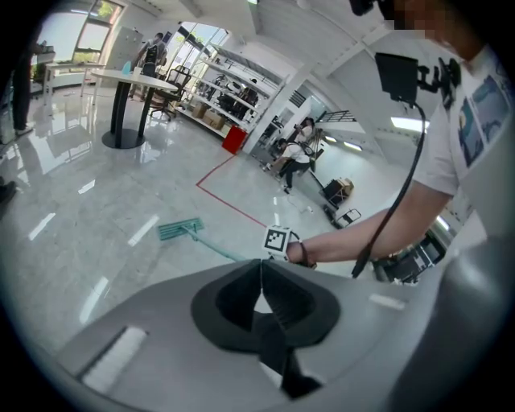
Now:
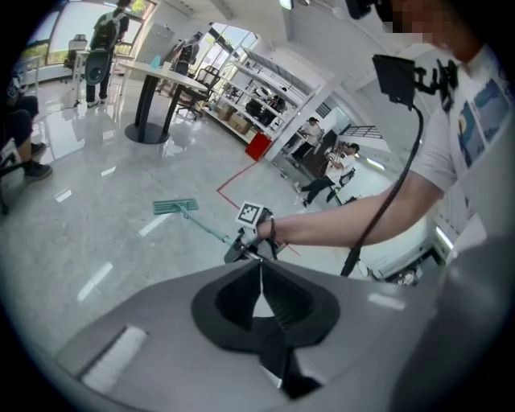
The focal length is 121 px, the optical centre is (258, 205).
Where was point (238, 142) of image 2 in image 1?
[214, 137]
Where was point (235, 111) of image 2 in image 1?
[208, 108]
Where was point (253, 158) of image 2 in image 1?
[230, 152]
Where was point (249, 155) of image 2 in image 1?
[227, 149]
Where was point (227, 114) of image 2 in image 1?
[200, 111]
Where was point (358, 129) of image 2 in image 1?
[333, 115]
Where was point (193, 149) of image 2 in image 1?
[170, 149]
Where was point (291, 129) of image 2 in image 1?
[266, 119]
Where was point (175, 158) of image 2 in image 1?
[155, 160]
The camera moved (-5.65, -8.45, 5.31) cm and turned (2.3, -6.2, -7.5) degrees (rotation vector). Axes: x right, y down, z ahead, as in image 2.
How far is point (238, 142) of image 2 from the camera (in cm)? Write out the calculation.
In image 1: (214, 137)
Lens distortion: too large to triangulate
Depth by eye ≈ 241.5 cm
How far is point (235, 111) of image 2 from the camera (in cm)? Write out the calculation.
In image 1: (208, 108)
Lens distortion: too large to triangulate
Depth by eye ≈ 216.6 cm
